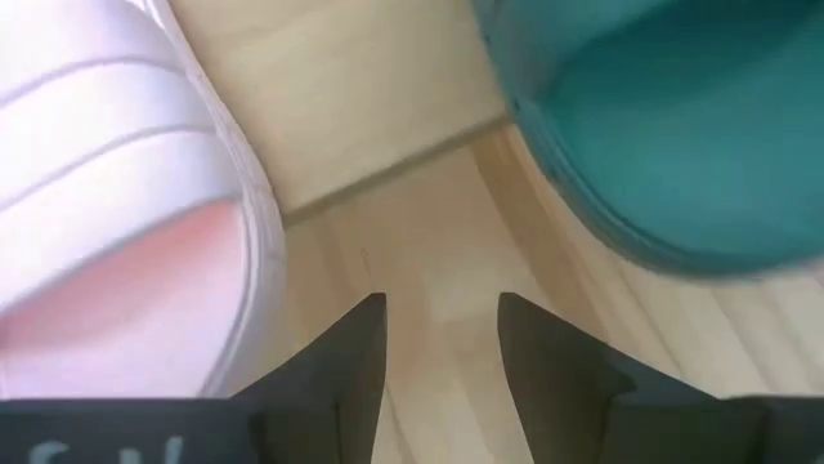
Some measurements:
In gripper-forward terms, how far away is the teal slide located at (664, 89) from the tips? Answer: roughly 1.4 cm
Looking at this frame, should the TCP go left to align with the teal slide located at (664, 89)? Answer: no
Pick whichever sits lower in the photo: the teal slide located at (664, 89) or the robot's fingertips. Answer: the robot's fingertips
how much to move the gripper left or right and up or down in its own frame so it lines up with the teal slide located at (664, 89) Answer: 5.4 cm to the right; 5.4 cm up
